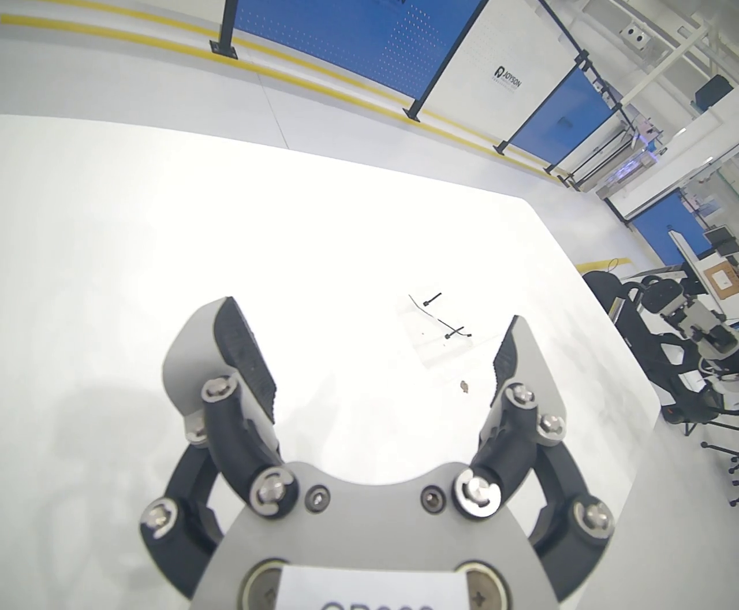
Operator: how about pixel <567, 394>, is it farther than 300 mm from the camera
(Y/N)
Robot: Y
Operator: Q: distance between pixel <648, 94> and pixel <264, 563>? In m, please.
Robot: I get 6.180 m.
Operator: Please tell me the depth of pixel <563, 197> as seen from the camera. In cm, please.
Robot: Looks like 343.0 cm.
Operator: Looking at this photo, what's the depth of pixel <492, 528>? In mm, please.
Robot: Pixel <492, 528> sits about 54 mm away.
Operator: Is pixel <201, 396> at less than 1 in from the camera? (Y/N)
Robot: N
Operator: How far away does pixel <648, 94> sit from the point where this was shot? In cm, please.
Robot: Maybe 355.2 cm.
